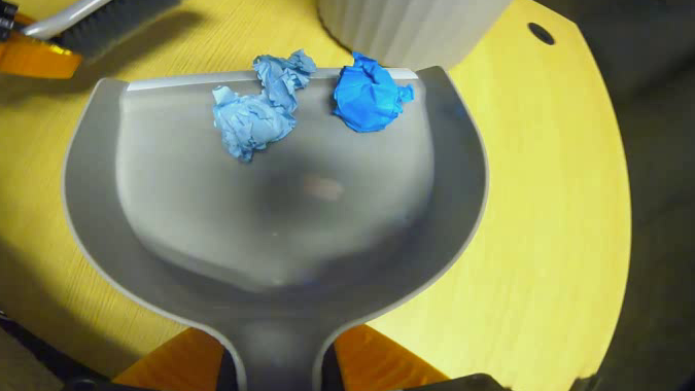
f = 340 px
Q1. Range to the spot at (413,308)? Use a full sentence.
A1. The estimated depth of the spot at (413,308) from the camera is 217 mm.

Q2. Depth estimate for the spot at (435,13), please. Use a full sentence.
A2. The spot at (435,13) has a depth from the camera of 198 mm.

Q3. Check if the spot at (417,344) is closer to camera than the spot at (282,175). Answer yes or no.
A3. no

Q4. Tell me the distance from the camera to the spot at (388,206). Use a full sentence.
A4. The camera is separated from the spot at (388,206) by 182 mm.

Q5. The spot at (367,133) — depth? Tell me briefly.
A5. The scene depth at the spot at (367,133) is 190 mm.

